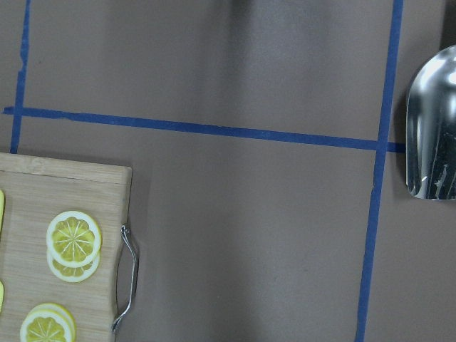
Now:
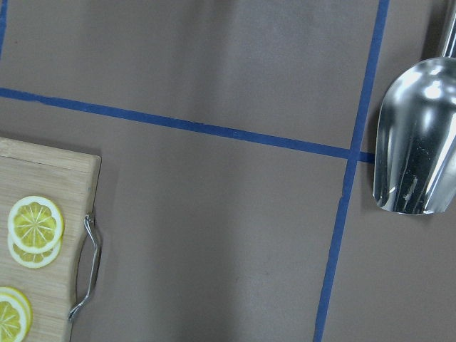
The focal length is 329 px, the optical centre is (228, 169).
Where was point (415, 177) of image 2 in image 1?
[445, 162]
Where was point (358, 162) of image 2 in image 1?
[387, 153]
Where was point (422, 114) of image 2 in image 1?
[447, 100]
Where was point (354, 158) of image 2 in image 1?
[382, 149]
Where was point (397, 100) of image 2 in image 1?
[422, 88]
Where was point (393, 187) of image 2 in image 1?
[425, 175]
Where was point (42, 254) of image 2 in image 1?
[82, 268]
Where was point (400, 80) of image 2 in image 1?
[423, 68]
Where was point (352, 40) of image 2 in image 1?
[371, 33]
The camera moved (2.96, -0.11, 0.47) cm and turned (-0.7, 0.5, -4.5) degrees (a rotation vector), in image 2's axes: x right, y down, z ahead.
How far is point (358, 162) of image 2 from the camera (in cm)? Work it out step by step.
In image 1: (387, 153)
Lens distortion: small
Without the rotation = (387, 153) rotated by (0.7, -0.5, 4.5) degrees = (384, 161)
Shift in x = 384 - 358 = 26 px
Pixels from centre = 384 - 228 = 156 px
Depth = (focal length · move right - pixels from centre · move ahead) / shift = (329 · 2.96 - 156 · 0.47) / 26 = (973.84 - 73.32) / 26 = 900.52 / 26 = 34.6 cm
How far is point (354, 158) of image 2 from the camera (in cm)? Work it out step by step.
In image 1: (382, 149)
Lens distortion: small
Without the rotation = (382, 149) rotated by (0.7, -0.5, 4.5) degrees = (380, 157)
Shift in x = 380 - 354 = 26 px
Pixels from centre = 380 - 228 = 152 px
Depth = (focal length · move right - pixels from centre · move ahead) / shift = (329 · 2.96 - 152 · 0.47) / 26 = (973.84 - 71.44) / 26 = 902.4 / 26 = 34.7 cm
